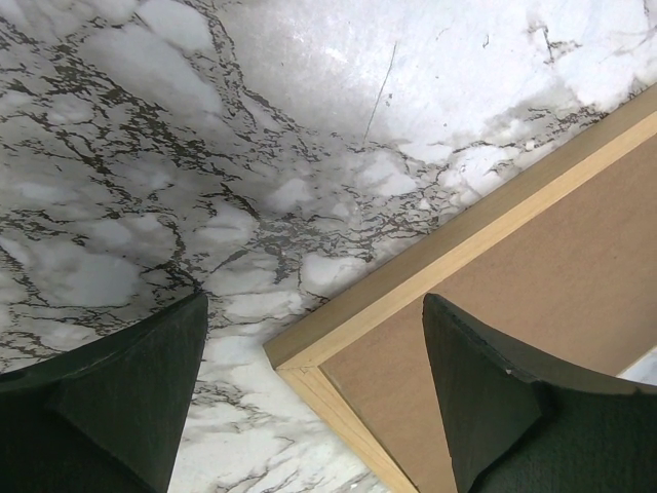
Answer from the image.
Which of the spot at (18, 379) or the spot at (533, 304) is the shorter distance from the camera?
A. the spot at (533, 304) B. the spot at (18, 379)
B
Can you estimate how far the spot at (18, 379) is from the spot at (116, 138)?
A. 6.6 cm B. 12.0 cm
A
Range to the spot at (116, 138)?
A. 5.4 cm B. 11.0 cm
B
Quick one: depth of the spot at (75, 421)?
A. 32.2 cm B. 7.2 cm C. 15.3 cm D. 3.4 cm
B
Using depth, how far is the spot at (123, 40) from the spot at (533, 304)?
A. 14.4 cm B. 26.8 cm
B
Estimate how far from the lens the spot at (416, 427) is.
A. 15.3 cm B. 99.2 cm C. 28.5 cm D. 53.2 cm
C
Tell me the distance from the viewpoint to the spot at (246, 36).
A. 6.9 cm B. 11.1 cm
B
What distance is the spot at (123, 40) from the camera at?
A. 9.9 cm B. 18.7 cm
A
